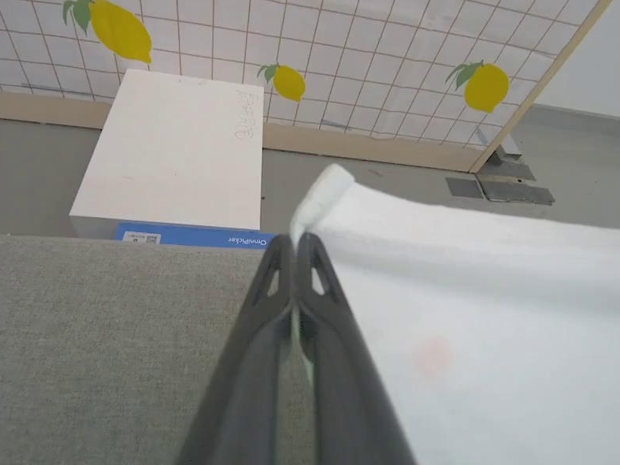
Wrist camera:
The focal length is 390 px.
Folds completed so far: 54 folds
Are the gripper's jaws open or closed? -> Closed
What distance is the white box at pixel (x=175, y=154) from the camera at, in m? -> 0.522
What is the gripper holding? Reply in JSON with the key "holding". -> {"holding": "white fabric-like material"}
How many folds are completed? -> 54 folds
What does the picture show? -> A dark gripper pinches a piece of white material above a grey surface, with a white box and a lemon-patterned grid screen behind it.
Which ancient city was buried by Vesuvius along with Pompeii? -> Herculaneum
